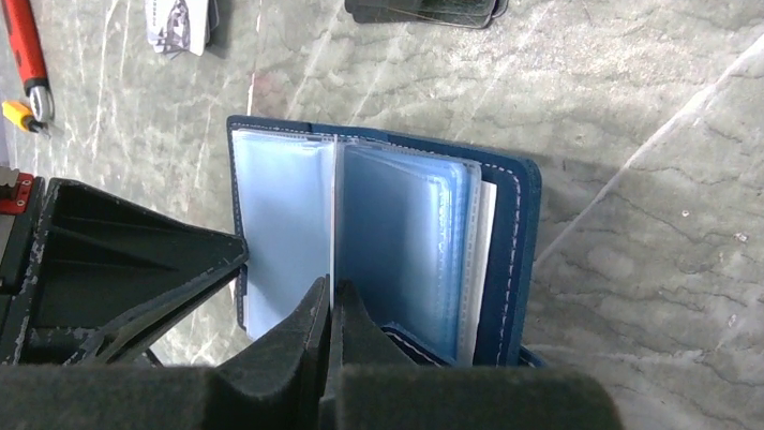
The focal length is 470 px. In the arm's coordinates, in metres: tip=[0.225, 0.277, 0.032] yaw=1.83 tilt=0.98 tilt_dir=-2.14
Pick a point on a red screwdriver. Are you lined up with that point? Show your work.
Red screwdriver: at (15, 1)
Spot straight below the gripper: (382, 274)
Gap right in the image ~ -0.397 m
Gap up in the image ~ 0.160 m
Image right, in the arm's axes = (cos(yaw), sin(yaw)) = (cos(1.83), sin(1.83)) = (-0.256, 0.967)
Image up, in the arm's axes = (-sin(yaw), cos(yaw)) = (-0.967, -0.256)
Move = gap right * image right + gap up * image up = -0.397 * (-0.256, 0.967) + 0.160 * (-0.967, -0.256) = (-0.053, -0.425) m
Goal = tip + move = (0.225, 0.277) + (-0.053, -0.425) = (0.172, -0.148) m
Distance to move = sqrt((-0.053)**2 + (-0.425)**2) = 0.428 m
Lined up (within 0.02 m)? 0.428 >= 0.02, so no
